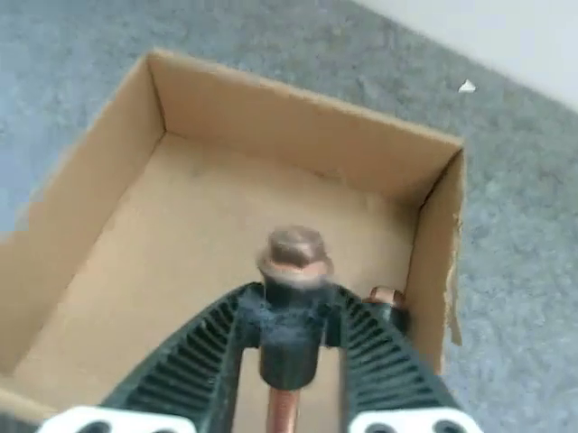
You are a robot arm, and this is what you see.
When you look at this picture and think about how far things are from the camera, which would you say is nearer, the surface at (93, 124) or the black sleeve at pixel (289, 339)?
black sleeve at pixel (289, 339)
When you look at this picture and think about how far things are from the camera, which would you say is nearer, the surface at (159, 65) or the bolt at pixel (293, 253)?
bolt at pixel (293, 253)
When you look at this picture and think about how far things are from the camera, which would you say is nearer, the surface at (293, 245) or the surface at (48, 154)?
surface at (293, 245)
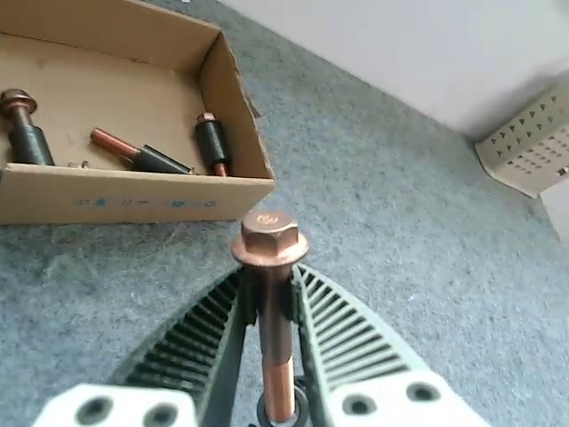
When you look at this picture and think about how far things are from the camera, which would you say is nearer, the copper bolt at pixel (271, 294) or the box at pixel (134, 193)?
copper bolt
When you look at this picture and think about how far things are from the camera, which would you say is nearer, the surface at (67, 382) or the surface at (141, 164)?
surface at (67, 382)
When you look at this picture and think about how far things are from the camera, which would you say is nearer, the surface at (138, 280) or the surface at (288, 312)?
surface at (288, 312)
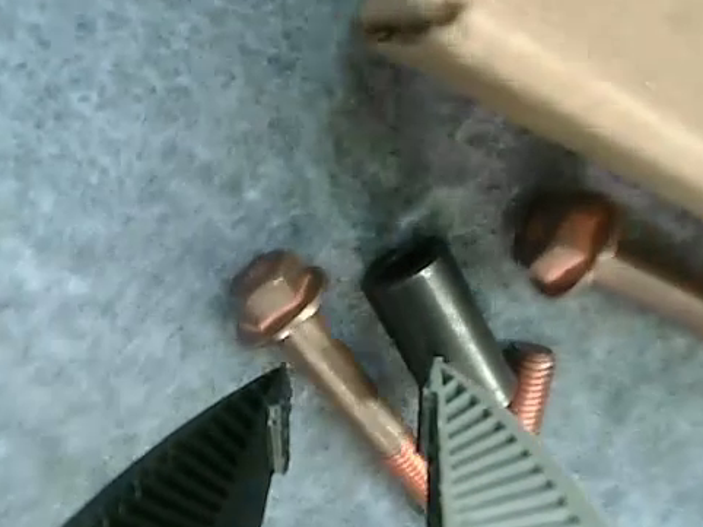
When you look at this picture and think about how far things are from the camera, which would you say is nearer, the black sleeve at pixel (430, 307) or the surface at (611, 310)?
black sleeve at pixel (430, 307)
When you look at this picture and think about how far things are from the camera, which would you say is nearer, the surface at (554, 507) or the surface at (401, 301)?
surface at (554, 507)
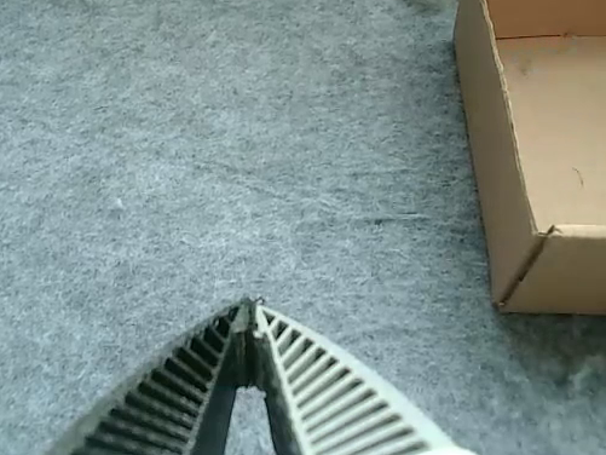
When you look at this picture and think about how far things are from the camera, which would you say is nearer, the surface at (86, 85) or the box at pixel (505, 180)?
box at pixel (505, 180)
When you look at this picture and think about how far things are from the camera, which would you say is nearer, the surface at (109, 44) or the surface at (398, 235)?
surface at (398, 235)
